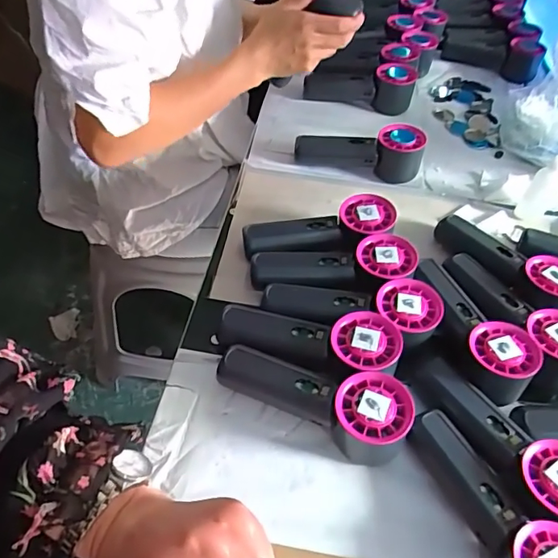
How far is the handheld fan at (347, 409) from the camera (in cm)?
39.9
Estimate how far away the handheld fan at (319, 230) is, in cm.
51.2
